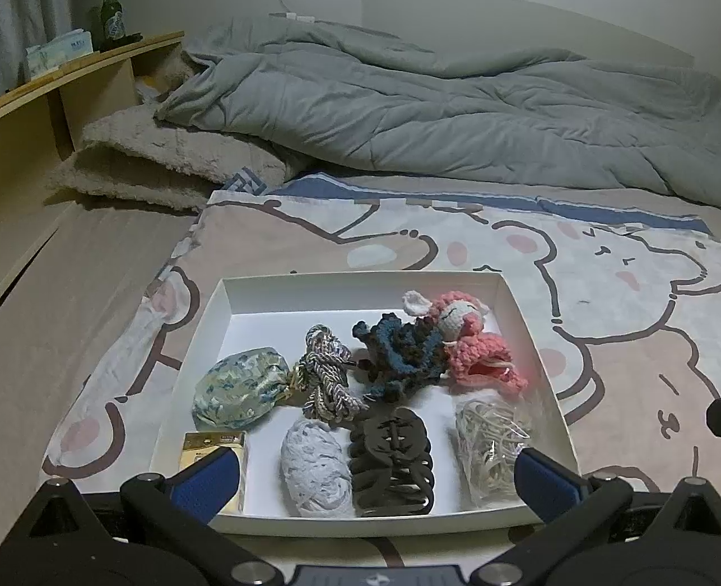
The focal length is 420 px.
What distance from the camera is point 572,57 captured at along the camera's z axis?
0.971 m

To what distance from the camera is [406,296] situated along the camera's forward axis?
0.416m

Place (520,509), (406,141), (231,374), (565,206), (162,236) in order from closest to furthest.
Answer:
1. (520,509)
2. (231,374)
3. (162,236)
4. (565,206)
5. (406,141)

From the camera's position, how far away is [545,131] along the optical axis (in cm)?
77.7

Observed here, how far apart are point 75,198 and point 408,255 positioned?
69.6 centimetres

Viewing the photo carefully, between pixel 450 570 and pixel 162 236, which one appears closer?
pixel 450 570

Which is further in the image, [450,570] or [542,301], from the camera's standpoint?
[542,301]

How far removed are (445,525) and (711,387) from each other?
1.223ft

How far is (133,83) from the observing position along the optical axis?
2.825ft

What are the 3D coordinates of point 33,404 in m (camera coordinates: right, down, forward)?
(-0.380, 0.110, 0.361)

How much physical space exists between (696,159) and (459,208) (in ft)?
2.333

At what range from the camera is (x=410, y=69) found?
93.5cm

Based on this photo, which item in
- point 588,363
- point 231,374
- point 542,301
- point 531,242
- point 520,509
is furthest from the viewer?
point 531,242

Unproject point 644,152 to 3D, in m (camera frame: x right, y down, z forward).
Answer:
(0.628, -0.346, 0.751)

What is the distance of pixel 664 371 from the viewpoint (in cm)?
37.9

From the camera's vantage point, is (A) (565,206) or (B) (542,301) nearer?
(B) (542,301)

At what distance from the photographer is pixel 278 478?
30.5 centimetres

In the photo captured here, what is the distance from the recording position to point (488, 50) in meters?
0.988

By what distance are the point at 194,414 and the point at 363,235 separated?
0.344m

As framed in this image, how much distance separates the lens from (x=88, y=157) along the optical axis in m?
0.680

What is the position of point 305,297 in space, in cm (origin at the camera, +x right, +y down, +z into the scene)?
(-6.1, 0.5, 46.3)

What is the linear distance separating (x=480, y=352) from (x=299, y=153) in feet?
1.948

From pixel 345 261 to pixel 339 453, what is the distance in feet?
0.997
